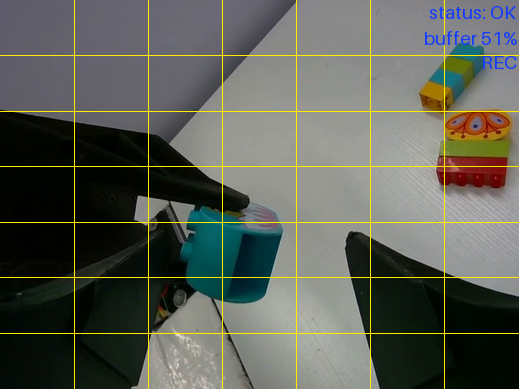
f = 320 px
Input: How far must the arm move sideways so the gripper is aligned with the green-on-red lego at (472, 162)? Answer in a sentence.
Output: Centering the tool tip on the green-on-red lego at (472, 162) calls for a sideways translation of 9.0 inches to the right.
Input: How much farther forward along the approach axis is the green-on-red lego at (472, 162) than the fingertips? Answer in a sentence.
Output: Only counting the approach direction, the green-on-red lego at (472, 162) is forward of the fingertip plane by 6.5 inches.
